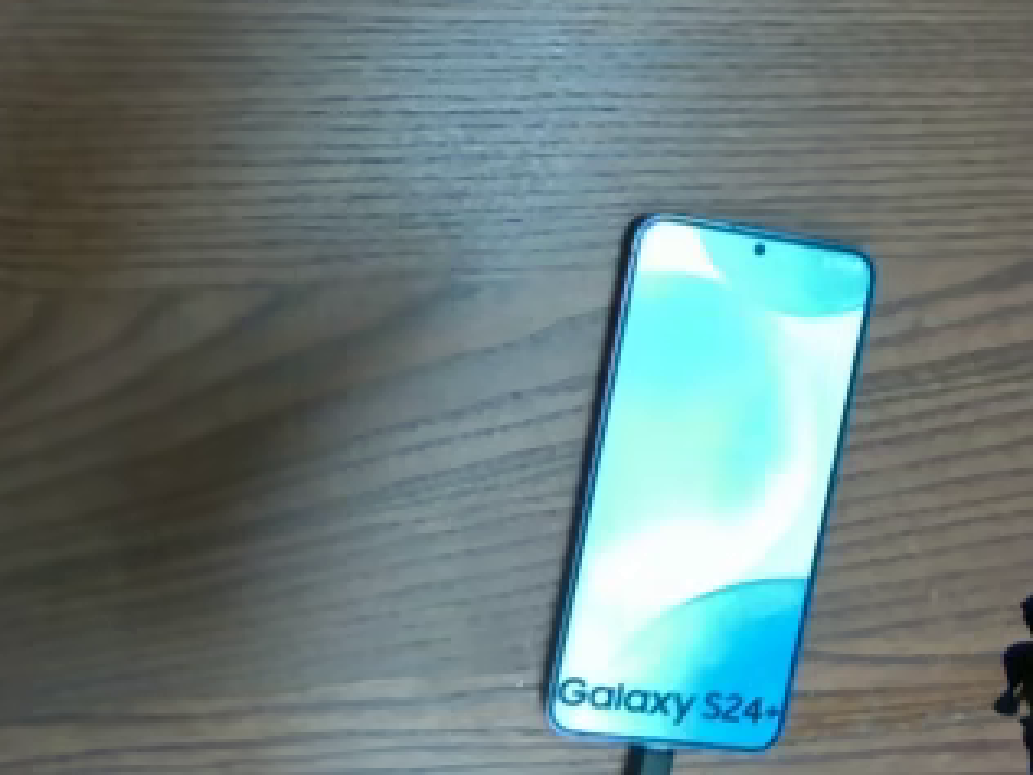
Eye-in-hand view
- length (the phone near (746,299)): 0.157 meters
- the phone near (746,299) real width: 0.074 meters
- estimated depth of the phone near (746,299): 0.310 meters
